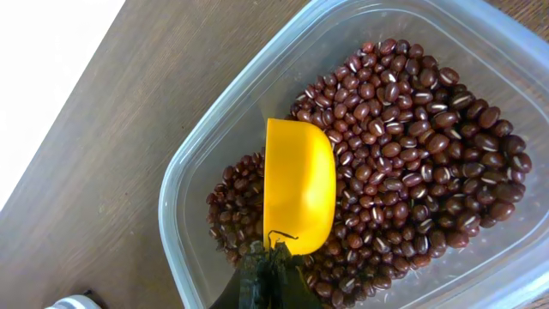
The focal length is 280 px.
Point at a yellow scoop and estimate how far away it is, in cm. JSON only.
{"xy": [300, 166], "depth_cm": 10.8}
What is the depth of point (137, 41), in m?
0.316
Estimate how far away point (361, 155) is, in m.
0.127
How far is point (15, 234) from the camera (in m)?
0.461
